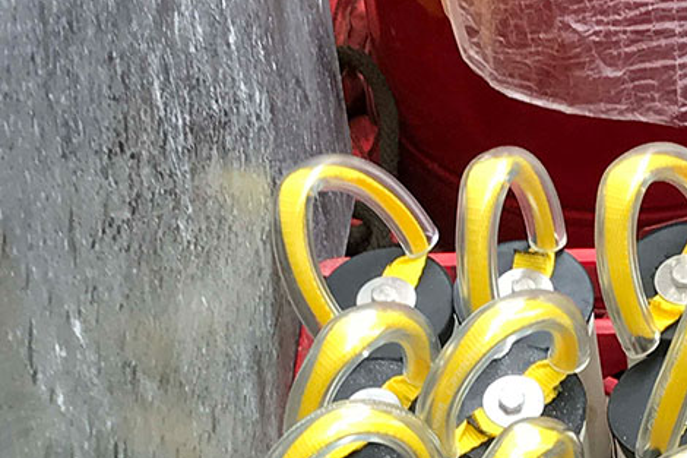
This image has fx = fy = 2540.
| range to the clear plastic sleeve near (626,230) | 125.5 centimetres |
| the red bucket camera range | 149.8 centimetres |
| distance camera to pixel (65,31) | 101.5 centimetres |
